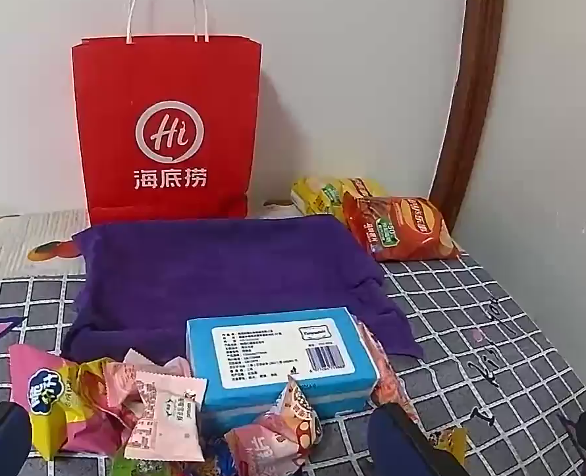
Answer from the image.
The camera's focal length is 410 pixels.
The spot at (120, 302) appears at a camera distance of 0.41 meters.
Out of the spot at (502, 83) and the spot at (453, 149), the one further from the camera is the spot at (453, 149).
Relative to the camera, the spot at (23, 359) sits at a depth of 0.26 meters.
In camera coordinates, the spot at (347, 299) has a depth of 0.49 meters.
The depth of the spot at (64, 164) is 0.54 meters.
